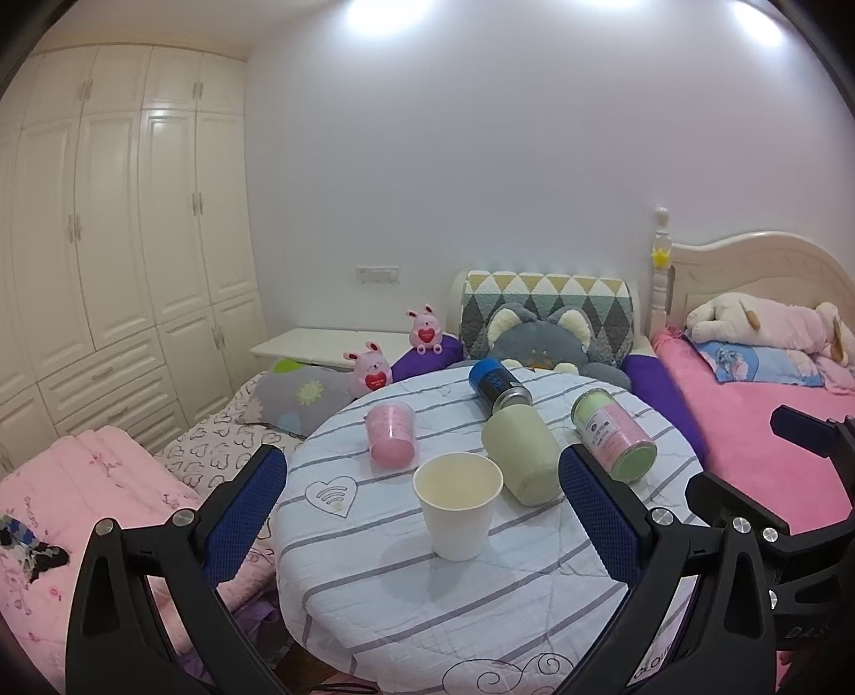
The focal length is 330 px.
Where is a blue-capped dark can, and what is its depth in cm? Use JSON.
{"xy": [491, 379], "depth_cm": 47.8}
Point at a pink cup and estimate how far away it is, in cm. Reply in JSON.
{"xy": [390, 423], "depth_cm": 39.2}
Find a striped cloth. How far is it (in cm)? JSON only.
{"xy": [411, 621], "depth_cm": 19.8}
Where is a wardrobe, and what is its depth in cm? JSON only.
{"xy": [182, 310], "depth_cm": 148.3}
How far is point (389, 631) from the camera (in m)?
0.190
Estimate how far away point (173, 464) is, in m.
0.975
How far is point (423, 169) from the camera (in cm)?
128.7
